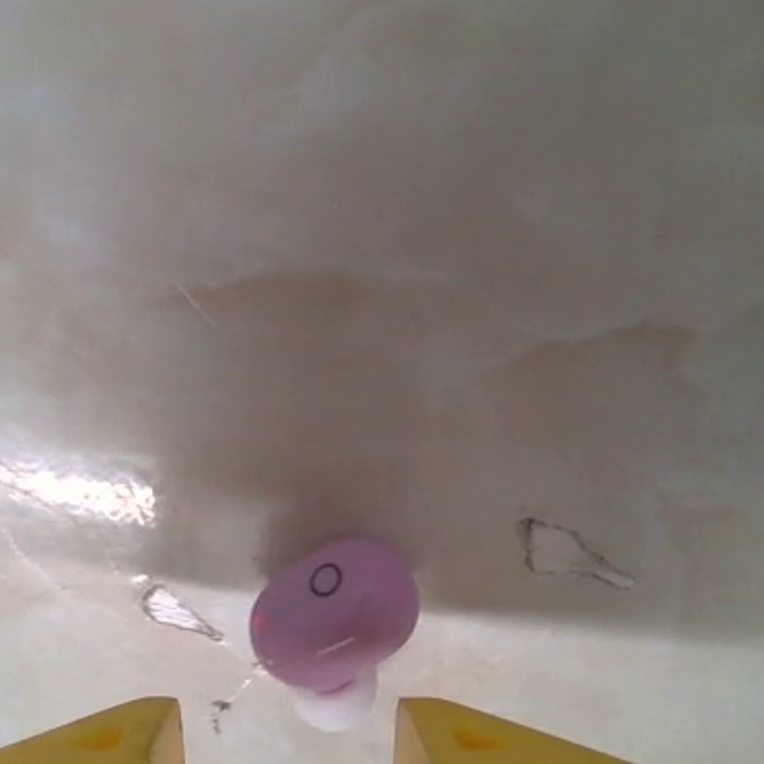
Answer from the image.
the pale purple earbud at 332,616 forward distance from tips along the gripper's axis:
0.4 in
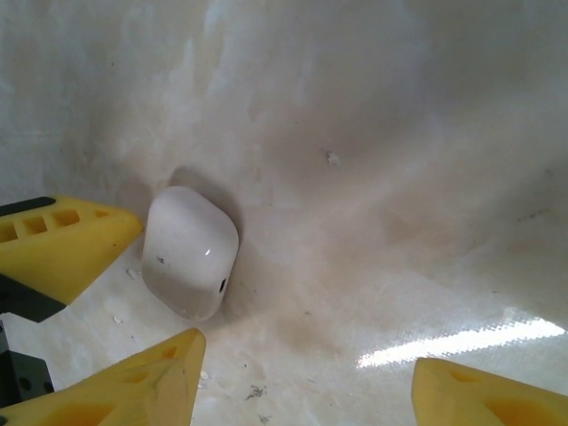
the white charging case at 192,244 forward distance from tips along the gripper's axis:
2.6 in
